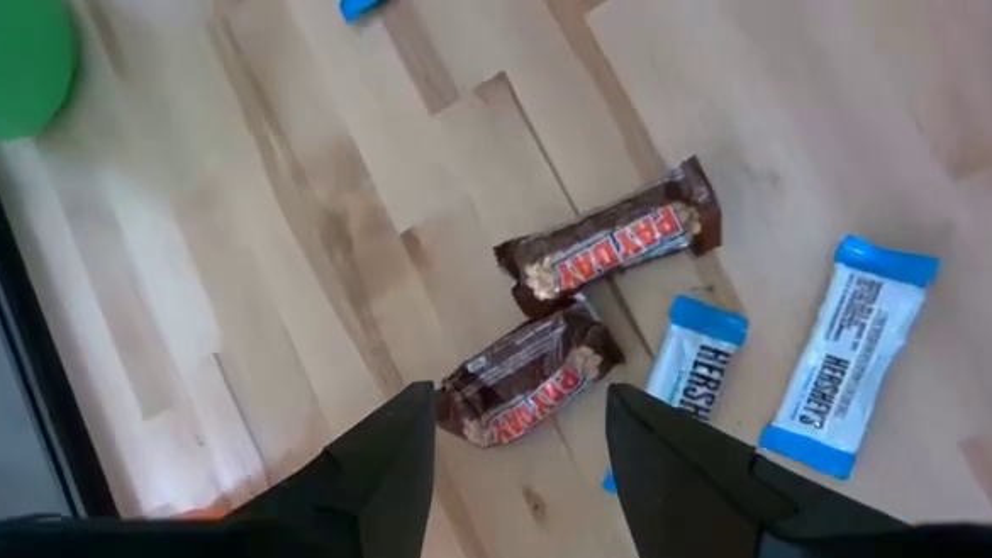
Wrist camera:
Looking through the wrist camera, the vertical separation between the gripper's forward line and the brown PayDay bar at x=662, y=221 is 1.2 cm up.
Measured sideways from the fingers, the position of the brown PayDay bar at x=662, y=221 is 6.9 cm right.
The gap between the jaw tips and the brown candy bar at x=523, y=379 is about 14.4 cm.
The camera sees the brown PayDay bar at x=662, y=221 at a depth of 23.0 cm.
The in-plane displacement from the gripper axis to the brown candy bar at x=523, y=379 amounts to 1.2 cm right and 6.0 cm down.
